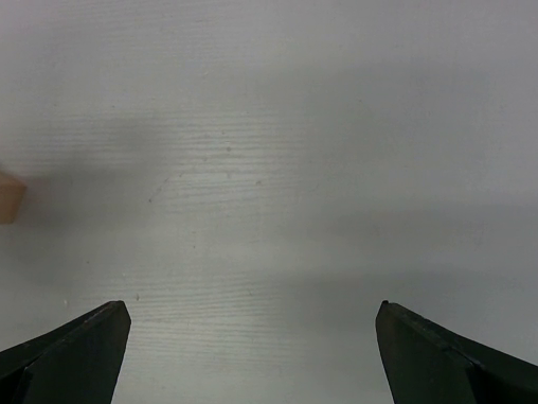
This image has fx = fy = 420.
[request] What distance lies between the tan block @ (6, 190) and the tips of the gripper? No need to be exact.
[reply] 21 centimeters.
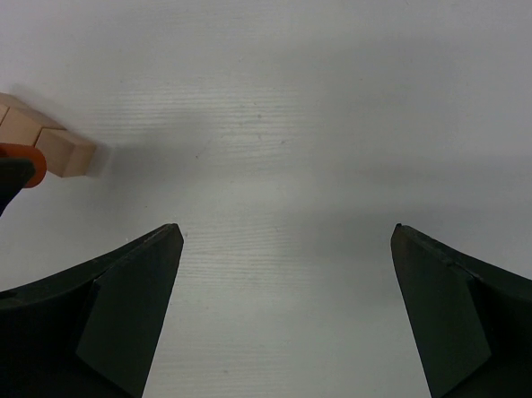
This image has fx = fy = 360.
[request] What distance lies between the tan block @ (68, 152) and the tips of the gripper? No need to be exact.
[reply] 22 centimeters.
